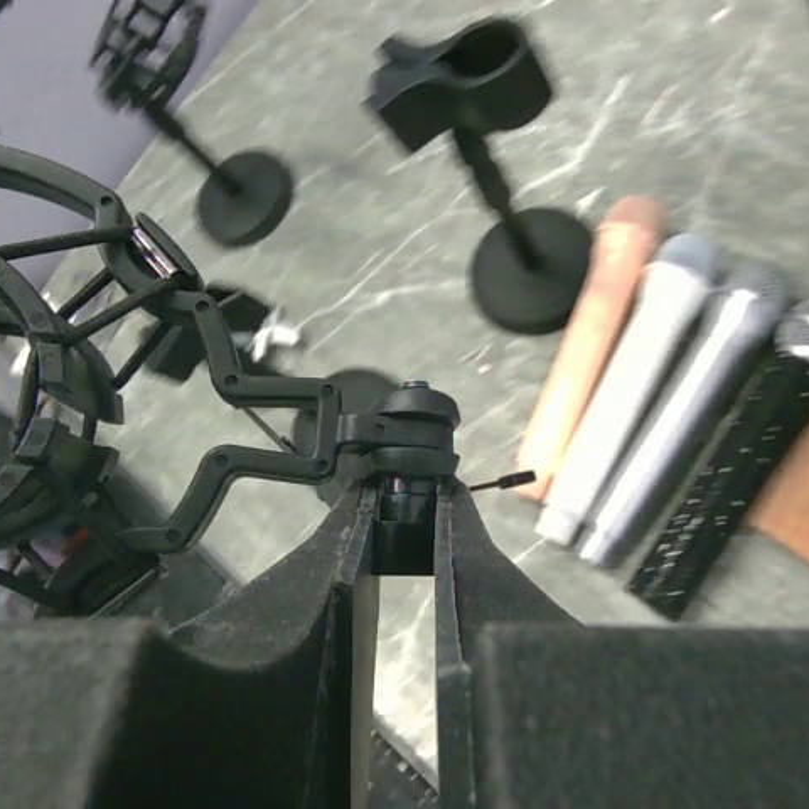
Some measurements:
If the image were rotated a full 360 degrees, which side would the pale microphone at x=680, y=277 be on, left or right?
=> right
Where should a robot be, right or left of the pale microphone, to pull it away from the side edge of the picture it's nearest?
=> left
